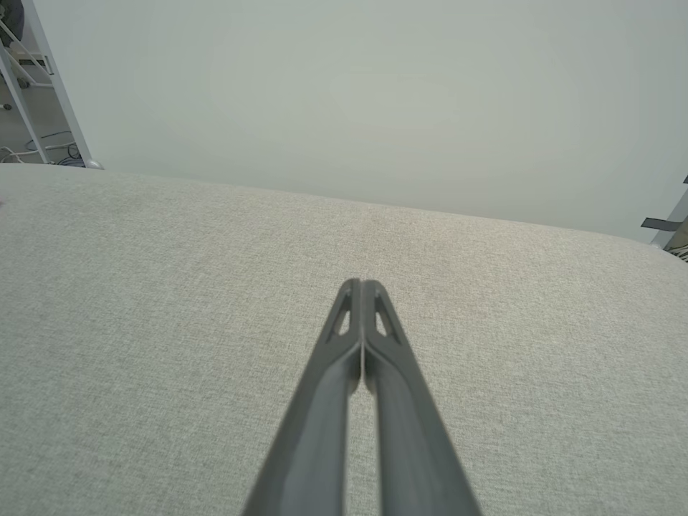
The camera is separated from the spot at [492, 48] by 50 centimeters.
Weighing the spot at [461, 82] against the spot at [557, 493] for camera distance, the nearer is the spot at [557, 493].
From where the picture was taken, the spot at [572, 96] is about 52 centimeters away.
Judging by eye, the spot at [13, 307] is 28 centimeters from the camera.
The picture puts the spot at [102, 78] at a depth of 66 centimeters.
From the lens, the spot at [94, 310] is about 28 centimeters away.
The spot at [557, 493] and the spot at [572, 96] are 55 centimeters apart.
